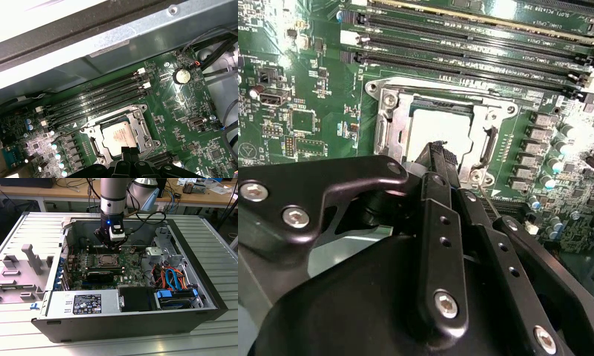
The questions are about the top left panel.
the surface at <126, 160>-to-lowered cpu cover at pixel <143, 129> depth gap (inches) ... 3.2
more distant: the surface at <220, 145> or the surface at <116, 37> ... surface at <220, 145>
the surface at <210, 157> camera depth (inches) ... 8.3
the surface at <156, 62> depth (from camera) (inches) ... 8.3
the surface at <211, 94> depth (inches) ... 8.8
